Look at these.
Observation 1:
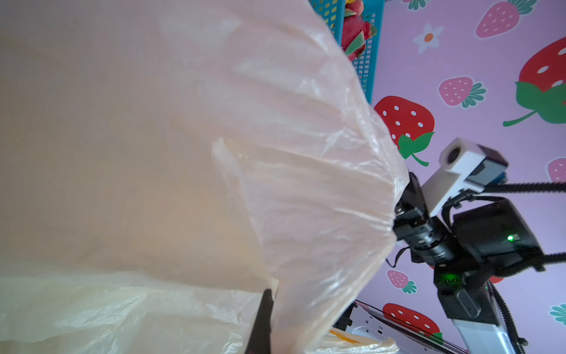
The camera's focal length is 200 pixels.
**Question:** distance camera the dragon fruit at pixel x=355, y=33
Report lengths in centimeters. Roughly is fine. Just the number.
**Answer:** 41

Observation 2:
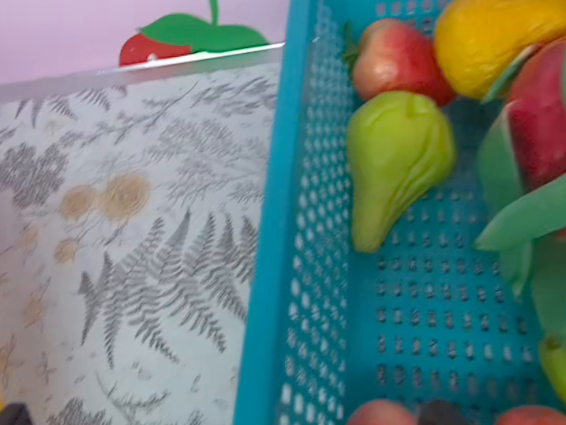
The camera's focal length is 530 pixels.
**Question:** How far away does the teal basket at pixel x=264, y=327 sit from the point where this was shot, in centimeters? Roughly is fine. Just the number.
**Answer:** 22

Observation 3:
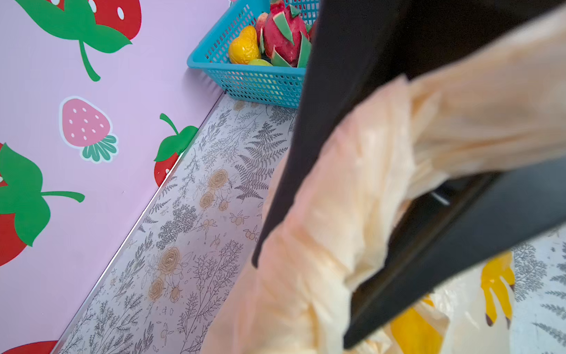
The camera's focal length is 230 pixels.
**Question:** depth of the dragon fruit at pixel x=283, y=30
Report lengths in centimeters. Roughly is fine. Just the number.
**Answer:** 44

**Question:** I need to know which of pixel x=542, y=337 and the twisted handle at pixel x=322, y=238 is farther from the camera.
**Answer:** pixel x=542, y=337

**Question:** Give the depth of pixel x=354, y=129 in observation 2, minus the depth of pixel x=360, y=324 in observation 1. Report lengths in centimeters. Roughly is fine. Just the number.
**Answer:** -16

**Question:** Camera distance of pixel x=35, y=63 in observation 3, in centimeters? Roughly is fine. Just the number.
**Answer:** 32

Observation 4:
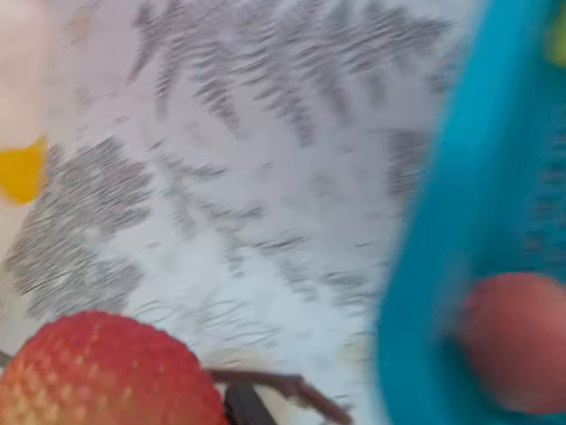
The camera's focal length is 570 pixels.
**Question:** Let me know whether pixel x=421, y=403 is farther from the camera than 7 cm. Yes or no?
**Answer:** Yes

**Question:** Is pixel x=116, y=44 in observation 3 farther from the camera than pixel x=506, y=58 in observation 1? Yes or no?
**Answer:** No

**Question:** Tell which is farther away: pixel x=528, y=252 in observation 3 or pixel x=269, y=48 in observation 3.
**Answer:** pixel x=269, y=48 in observation 3

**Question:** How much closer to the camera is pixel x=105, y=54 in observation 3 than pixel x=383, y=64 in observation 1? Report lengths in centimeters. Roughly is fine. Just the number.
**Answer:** 22

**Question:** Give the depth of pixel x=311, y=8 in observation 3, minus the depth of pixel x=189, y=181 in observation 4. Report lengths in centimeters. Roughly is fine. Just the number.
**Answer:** 22

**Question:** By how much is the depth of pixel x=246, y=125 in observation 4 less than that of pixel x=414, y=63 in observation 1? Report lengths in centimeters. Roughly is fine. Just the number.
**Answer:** 27

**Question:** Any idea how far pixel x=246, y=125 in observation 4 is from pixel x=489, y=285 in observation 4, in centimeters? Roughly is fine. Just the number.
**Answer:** 12

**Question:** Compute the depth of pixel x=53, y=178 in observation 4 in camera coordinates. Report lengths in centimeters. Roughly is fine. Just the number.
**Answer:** 28

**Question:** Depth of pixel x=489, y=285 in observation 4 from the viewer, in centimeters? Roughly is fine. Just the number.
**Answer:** 24

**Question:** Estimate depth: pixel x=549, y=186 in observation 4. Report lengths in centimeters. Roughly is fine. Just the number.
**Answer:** 28

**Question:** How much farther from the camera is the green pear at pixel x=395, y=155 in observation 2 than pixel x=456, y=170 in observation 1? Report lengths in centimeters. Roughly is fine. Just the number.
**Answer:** 9

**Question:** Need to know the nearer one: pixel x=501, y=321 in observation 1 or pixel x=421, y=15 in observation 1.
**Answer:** pixel x=501, y=321 in observation 1

